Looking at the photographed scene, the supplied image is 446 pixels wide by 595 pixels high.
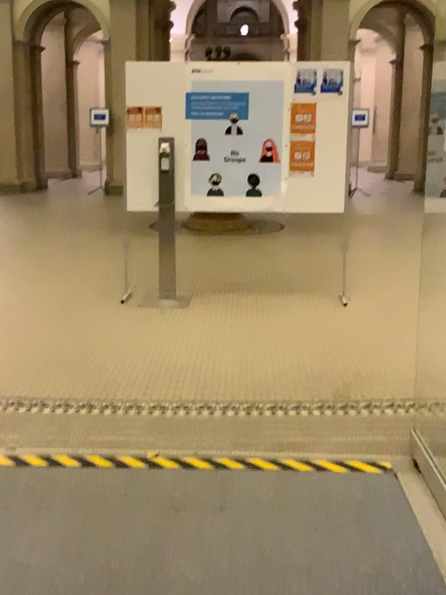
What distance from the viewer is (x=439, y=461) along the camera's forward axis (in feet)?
11.7

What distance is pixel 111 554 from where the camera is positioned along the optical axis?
2.82 m

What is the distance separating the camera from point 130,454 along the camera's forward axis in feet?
12.1

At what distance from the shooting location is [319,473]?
349 centimetres

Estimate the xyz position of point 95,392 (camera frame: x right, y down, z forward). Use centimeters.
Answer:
(-70, 52, 450)

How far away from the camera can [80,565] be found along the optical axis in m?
2.74

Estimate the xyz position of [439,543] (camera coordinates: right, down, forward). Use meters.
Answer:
(0.75, 0.85, 2.89)

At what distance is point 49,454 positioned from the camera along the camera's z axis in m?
3.66

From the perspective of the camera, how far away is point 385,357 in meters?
5.03

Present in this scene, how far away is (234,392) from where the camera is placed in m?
4.51

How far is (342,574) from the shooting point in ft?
8.88

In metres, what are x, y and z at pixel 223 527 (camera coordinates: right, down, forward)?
(0.00, 0.84, 3.02)
